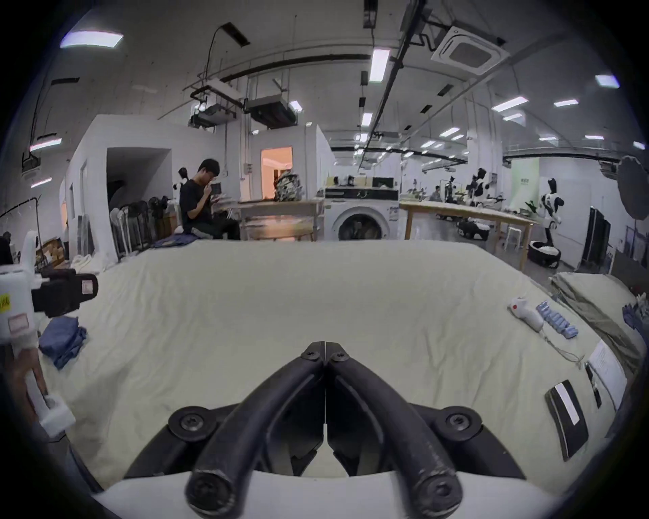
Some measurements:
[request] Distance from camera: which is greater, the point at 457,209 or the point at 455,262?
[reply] The point at 457,209
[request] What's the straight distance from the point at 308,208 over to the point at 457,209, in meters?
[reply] About 1.28 m
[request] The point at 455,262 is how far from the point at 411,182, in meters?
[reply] About 7.75 m
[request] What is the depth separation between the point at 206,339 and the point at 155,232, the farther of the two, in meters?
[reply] About 3.26 m
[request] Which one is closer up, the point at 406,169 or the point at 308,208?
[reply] The point at 308,208
